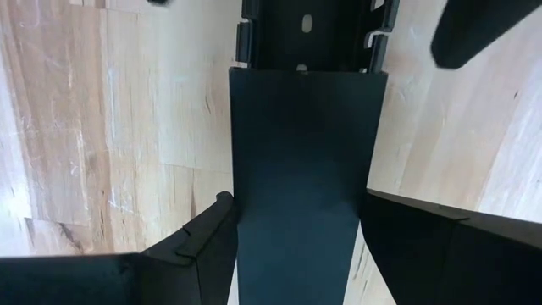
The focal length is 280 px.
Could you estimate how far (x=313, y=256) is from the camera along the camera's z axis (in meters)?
0.11

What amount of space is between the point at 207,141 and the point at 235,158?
5.7cm

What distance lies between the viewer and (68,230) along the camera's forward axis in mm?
174

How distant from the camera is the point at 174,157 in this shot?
0.15 m

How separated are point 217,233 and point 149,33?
0.359ft

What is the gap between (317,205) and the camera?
10.3 centimetres

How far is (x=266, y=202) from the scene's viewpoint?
0.339 ft

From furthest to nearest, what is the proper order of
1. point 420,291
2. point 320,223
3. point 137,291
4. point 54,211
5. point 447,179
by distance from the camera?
point 54,211, point 447,179, point 320,223, point 420,291, point 137,291

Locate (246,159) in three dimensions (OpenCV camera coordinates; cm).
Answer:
(-0.9, 0.1, 9.7)

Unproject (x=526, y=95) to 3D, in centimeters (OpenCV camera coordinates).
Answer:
(12.2, -2.9, 13.2)

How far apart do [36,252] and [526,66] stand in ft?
0.97

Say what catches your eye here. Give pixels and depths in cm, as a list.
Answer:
- flat black bar (295,169): 9.8 cm

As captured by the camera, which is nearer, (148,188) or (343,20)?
(343,20)

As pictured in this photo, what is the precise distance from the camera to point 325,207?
0.339 ft

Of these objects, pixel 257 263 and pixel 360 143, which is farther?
pixel 257 263

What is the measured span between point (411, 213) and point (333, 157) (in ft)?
0.10

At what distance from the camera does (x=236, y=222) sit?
0.10 meters

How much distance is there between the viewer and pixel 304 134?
93mm
